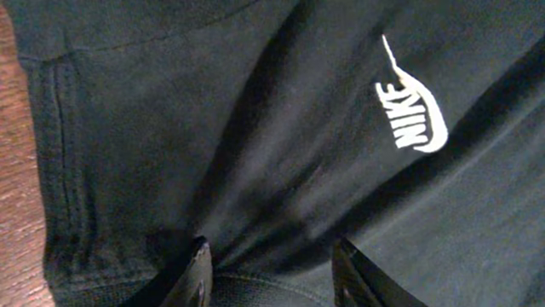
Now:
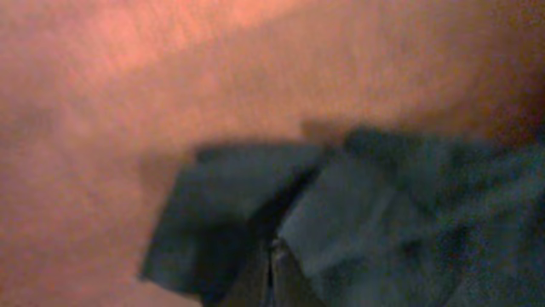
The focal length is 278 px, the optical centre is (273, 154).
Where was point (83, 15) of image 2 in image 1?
out of view
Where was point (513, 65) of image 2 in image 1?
out of view
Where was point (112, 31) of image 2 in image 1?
out of view
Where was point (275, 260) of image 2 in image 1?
on the gripper
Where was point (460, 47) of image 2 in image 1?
out of view
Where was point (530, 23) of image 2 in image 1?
out of view
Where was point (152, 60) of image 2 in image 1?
out of view
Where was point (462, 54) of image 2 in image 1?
out of view
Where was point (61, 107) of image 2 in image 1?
out of view
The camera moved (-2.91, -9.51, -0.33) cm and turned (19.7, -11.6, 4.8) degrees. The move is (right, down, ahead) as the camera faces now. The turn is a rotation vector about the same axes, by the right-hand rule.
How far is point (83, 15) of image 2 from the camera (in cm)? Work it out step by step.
Match in image 1: out of view, so can't triangulate
Estimated depth: about 13.3 cm
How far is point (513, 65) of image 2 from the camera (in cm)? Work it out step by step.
Match in image 1: out of view, so can't triangulate
Estimated depth: about 13.3 cm
